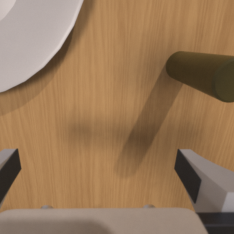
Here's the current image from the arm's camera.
nearer of the cylinder seen at (214, 74) and point (211, 46):
The cylinder seen at (214, 74)
point (105, 135) observed depth:
20.1 cm
point (182, 133) vs point (129, 1) nearer:
Point (129, 1)
point (99, 56) camera range:
17.1 cm
depth to point (112, 169):
21.6 cm
point (159, 112) z-depth:
19.7 cm
